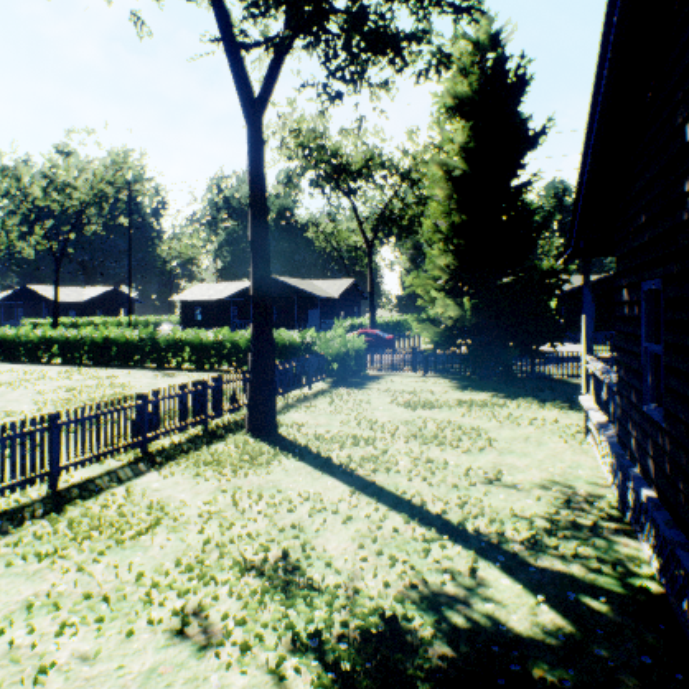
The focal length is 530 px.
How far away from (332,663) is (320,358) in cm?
1764

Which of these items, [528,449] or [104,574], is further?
[528,449]

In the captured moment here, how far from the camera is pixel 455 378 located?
82.0 ft

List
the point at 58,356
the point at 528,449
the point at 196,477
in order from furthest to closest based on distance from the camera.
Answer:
the point at 58,356, the point at 528,449, the point at 196,477

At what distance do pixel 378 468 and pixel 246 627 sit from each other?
18.3 feet

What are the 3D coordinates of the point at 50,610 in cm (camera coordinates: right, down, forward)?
(-315, 282, 569)

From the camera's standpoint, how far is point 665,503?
603cm

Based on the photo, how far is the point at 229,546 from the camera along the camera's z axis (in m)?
7.38

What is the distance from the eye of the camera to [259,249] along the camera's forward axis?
1338 centimetres

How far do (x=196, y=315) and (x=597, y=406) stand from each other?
6063 cm

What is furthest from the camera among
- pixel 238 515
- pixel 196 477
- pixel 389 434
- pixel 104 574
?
pixel 389 434

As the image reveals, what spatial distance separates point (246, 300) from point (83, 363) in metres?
30.3

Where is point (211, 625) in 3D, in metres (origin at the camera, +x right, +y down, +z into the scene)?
(-1.38, 2.86, 5.59)

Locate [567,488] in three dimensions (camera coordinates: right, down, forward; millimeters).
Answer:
(3966, 2542, 9929)

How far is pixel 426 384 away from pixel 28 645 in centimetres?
1884

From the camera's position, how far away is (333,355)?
23.0 meters

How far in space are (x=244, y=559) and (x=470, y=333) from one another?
1735cm

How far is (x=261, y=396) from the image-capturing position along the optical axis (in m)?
13.4

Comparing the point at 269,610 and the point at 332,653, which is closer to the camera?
the point at 332,653

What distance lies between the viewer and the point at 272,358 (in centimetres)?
1361

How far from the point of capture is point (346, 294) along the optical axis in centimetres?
6133

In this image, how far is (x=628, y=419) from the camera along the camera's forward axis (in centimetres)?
790

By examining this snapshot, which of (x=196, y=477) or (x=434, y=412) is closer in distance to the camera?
(x=196, y=477)
